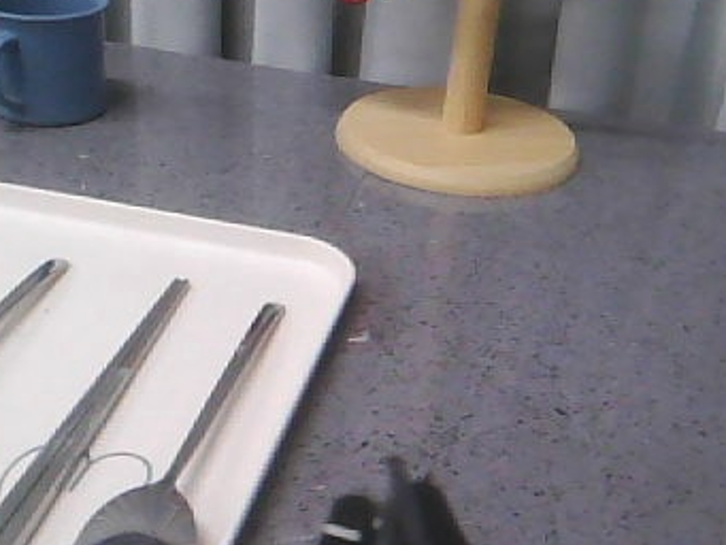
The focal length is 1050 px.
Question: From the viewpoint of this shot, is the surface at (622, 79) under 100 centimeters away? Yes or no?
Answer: yes

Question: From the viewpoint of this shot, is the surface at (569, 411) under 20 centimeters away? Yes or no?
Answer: no

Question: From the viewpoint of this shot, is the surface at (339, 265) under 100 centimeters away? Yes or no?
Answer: yes

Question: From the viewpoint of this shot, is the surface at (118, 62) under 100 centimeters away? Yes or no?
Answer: yes

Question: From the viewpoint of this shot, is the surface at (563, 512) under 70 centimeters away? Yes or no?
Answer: yes

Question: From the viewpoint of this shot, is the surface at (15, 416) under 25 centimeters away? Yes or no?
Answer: no

